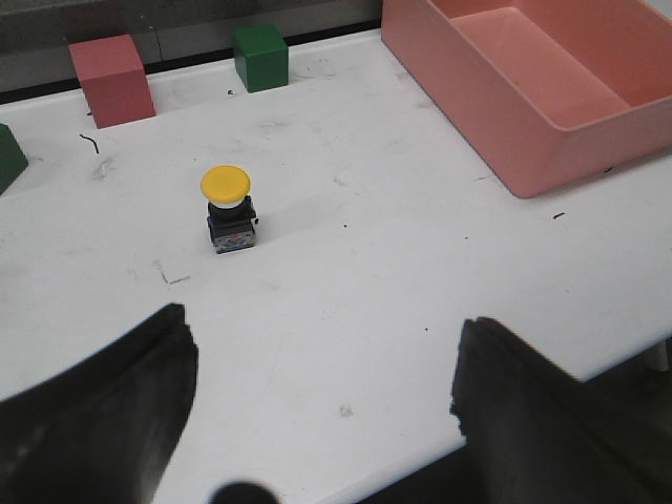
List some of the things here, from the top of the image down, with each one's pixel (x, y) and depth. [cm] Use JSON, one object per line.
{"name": "green cube", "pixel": [260, 53], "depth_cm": 54.4}
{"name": "red cube", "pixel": [110, 72], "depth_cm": 48.5}
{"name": "pink plastic bin", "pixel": [550, 95], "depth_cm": 61.4}
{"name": "green cube", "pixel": [13, 161], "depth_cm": 46.8}
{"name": "black bottle with yellow cap", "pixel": [232, 212], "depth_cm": 41.5}

